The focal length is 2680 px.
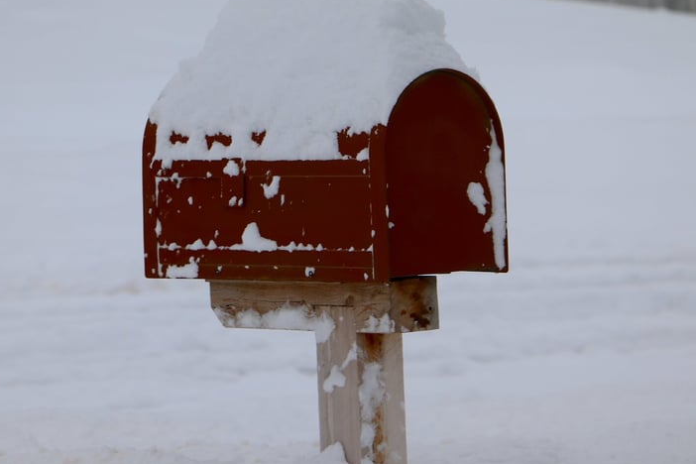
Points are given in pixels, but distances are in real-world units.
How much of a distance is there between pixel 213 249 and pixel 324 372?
2.03ft

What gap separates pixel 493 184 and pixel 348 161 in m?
0.70

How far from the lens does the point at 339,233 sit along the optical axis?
25.5 ft

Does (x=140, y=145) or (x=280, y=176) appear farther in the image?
(x=140, y=145)

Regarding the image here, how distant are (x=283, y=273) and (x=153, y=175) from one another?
0.64m

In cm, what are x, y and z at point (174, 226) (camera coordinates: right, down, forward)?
(-54, -2, 839)

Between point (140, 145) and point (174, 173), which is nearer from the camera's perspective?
point (174, 173)

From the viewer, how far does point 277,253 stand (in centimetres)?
804

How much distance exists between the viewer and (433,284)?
8301mm

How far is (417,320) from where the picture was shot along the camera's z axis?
823 cm

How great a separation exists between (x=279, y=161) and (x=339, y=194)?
29 cm

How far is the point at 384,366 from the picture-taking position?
27.4ft

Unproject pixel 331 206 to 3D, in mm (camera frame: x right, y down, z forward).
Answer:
(-47, -73, 7773)

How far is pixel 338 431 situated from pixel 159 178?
100cm

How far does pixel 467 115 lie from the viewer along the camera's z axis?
26.8 feet

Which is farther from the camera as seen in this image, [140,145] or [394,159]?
[140,145]

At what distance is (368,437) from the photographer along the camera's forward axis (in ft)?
27.3

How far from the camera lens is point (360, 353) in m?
8.35

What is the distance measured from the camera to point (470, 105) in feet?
26.9

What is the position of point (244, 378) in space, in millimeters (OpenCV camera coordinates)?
(-513, 724, 13281)

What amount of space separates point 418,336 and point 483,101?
6158 mm
